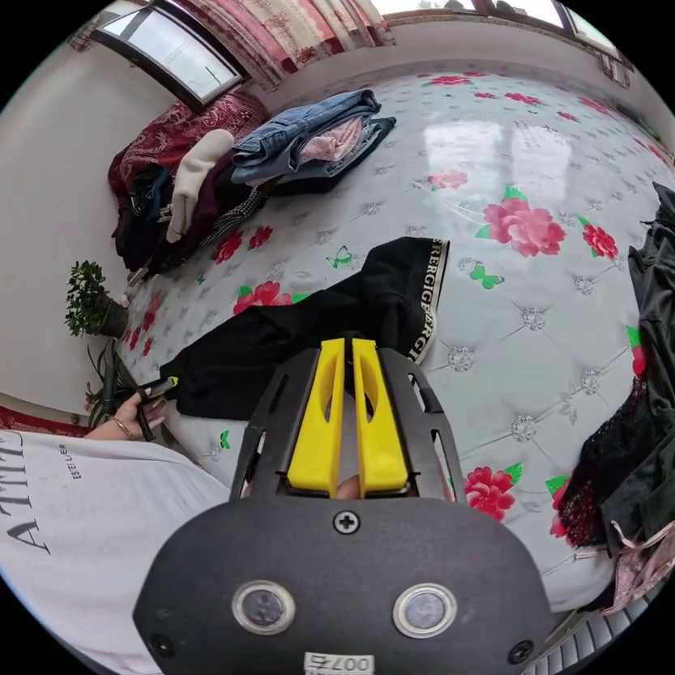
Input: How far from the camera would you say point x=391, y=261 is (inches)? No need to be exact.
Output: Roughly 13 in.
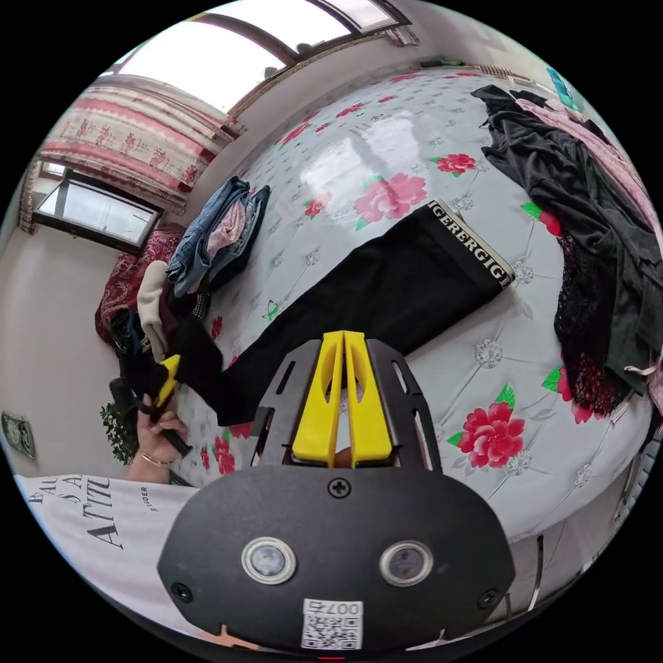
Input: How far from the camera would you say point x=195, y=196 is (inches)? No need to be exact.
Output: Roughly 40 in.
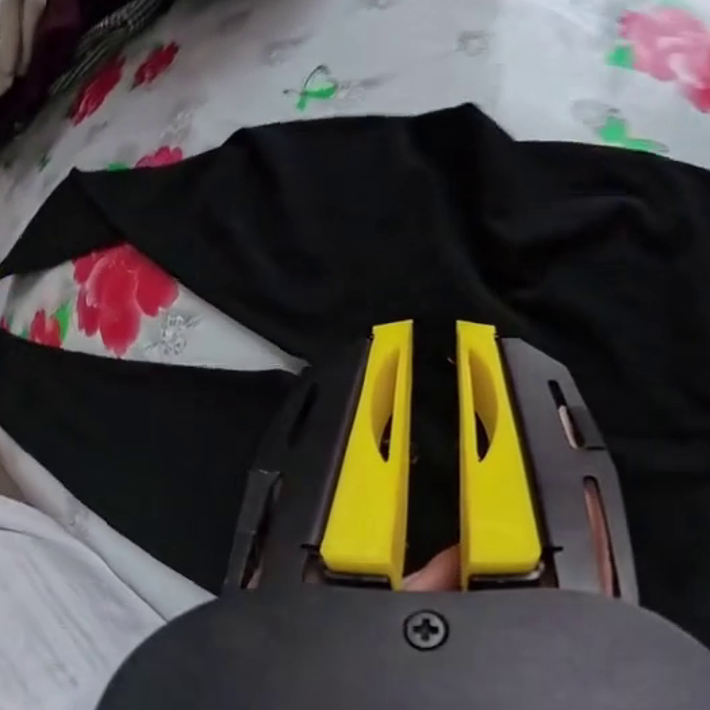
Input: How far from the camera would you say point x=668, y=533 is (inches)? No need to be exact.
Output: Roughly 6 in.
